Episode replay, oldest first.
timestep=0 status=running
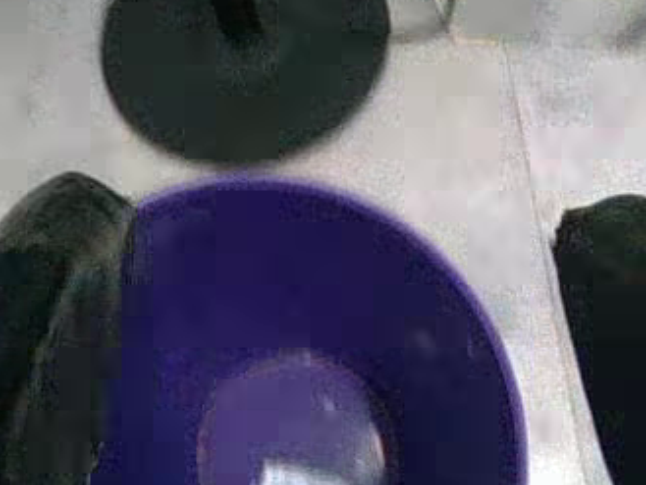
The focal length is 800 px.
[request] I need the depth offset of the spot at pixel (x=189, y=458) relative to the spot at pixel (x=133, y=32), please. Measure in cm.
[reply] -12.6 centimeters.
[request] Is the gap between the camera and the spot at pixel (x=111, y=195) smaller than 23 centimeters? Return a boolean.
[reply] True
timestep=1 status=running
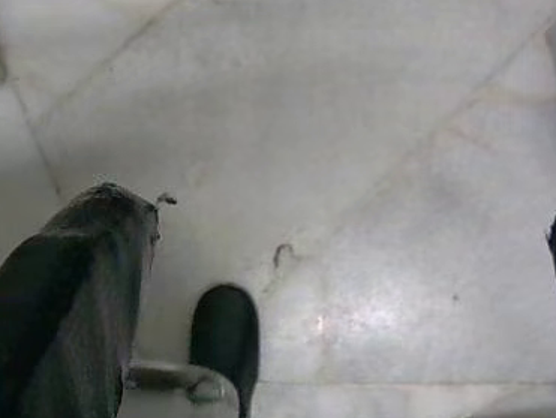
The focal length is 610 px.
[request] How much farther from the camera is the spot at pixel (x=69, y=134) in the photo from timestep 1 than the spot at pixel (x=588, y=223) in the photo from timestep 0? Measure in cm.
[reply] 54.8 centimeters.
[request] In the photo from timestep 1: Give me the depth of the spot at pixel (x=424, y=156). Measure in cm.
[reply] 64.6 centimeters.
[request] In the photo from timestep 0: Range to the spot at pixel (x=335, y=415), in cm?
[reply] 68.3 centimeters.
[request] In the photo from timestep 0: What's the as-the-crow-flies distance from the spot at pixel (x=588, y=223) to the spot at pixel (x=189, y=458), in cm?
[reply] 61.1 centimeters.
